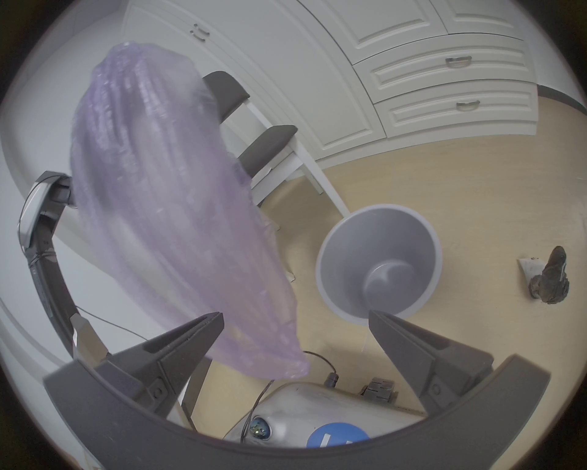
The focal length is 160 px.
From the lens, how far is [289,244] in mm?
811

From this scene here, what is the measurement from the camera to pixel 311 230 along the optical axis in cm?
75.1

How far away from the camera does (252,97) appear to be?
0.649m

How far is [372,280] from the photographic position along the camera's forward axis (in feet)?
1.477

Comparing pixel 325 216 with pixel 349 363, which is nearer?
pixel 349 363

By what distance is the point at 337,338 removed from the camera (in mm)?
424

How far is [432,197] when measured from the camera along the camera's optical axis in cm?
43.6

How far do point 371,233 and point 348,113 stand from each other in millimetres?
600

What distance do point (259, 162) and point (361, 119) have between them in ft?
1.946

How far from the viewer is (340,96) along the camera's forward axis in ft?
1.747

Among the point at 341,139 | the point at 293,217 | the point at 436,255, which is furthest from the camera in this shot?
the point at 293,217

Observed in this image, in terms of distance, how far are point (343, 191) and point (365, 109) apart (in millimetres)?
398

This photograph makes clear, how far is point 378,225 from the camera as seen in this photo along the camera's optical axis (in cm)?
33.2

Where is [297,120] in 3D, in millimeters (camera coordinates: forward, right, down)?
(715, 20, -595)

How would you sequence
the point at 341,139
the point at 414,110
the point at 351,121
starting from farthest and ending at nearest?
the point at 341,139 > the point at 351,121 > the point at 414,110

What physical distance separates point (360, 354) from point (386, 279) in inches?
9.02

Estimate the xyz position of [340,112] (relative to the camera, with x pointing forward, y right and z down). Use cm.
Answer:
(59.9, 21.4, -56.4)

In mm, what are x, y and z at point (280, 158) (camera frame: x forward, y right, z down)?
(369, -32, -190)

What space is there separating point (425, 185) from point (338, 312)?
0.572 metres

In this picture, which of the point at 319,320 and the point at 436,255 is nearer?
the point at 436,255

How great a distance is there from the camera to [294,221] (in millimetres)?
883

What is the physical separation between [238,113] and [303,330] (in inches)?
44.95
